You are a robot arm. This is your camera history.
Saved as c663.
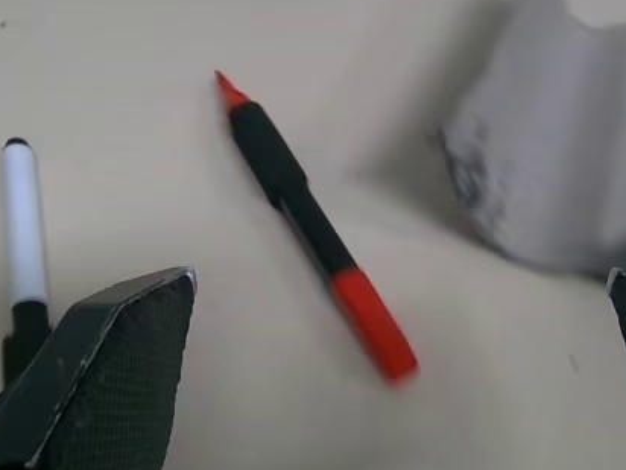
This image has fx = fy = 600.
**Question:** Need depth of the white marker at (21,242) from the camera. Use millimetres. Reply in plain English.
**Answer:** Looks like 182 millimetres.

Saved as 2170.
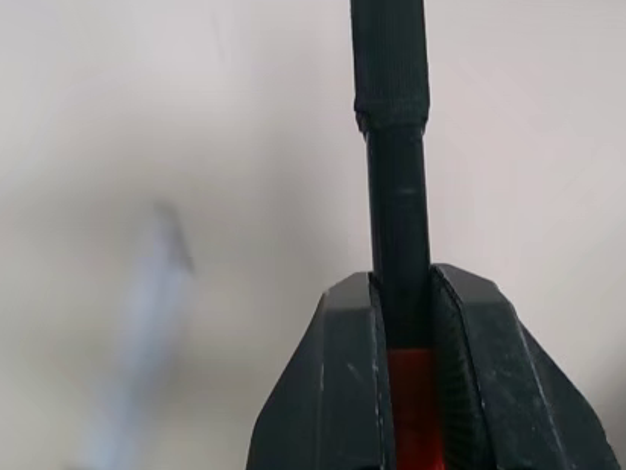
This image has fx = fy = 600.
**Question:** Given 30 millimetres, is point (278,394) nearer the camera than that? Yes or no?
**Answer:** no

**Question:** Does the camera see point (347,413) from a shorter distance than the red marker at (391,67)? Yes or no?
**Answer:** yes

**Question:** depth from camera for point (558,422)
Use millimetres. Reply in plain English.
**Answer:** 62 millimetres or so.

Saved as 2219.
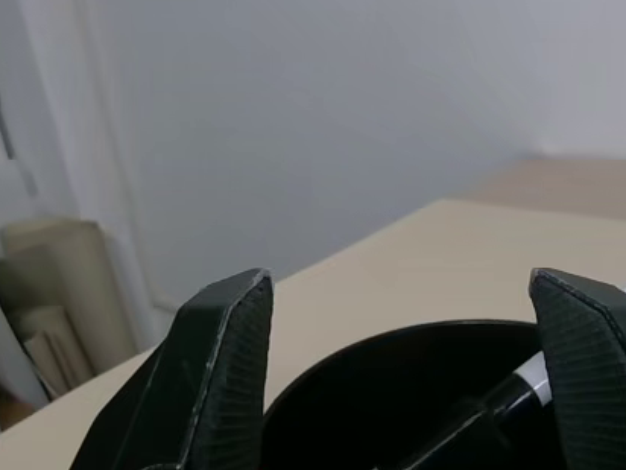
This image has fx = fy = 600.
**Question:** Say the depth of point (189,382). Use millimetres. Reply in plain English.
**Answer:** About 67 millimetres.

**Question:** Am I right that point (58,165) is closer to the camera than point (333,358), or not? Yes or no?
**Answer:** no

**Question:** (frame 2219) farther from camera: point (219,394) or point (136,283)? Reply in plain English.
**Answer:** The more distant is point (136,283).

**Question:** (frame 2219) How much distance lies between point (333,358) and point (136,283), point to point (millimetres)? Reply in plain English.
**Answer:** About 1219 millimetres apart.

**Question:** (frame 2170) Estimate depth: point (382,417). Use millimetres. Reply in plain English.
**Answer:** Approximately 64 millimetres.

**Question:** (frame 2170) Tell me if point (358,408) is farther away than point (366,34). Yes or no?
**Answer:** no

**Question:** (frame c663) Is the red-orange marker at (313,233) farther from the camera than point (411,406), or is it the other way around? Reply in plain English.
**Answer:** The red-orange marker at (313,233) is the farther one.

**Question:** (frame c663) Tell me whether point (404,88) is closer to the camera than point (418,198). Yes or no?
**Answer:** no

